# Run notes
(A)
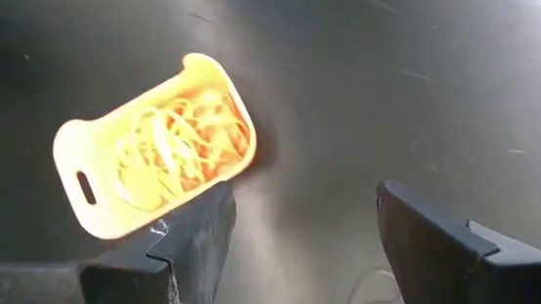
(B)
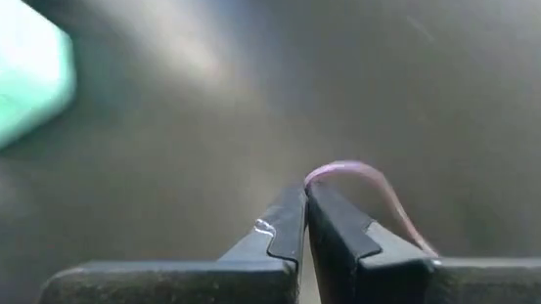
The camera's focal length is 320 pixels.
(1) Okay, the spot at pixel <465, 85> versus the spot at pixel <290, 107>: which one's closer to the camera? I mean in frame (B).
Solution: the spot at pixel <465, 85>
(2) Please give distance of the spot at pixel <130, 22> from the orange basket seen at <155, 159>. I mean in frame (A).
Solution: 16.0 cm
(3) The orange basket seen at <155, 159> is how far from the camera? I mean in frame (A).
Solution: 29.3 cm
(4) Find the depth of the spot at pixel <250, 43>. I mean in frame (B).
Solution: 23.3 cm
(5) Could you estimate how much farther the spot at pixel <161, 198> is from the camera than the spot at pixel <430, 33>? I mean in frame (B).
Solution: 5.0 cm
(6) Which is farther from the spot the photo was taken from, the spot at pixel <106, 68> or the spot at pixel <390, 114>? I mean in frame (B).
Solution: the spot at pixel <106, 68>
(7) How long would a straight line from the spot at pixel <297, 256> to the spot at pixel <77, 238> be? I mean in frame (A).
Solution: 21.9 cm
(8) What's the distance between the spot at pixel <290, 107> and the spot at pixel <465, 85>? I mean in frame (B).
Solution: 10.3 cm
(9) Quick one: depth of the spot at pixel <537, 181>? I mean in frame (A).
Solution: 27.1 cm
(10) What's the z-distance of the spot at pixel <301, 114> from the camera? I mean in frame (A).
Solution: 30.6 cm
